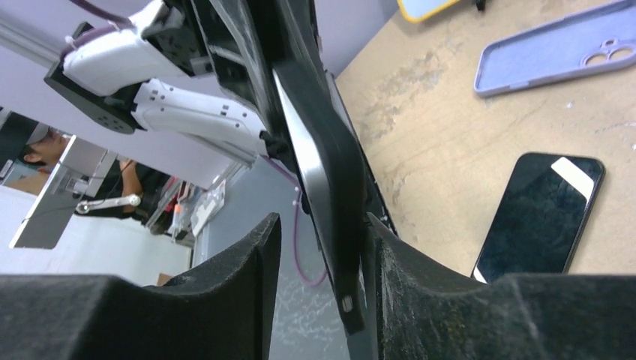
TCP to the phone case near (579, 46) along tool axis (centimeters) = 23
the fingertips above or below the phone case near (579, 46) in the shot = below
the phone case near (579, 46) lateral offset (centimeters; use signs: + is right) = 26
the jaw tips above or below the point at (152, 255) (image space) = above
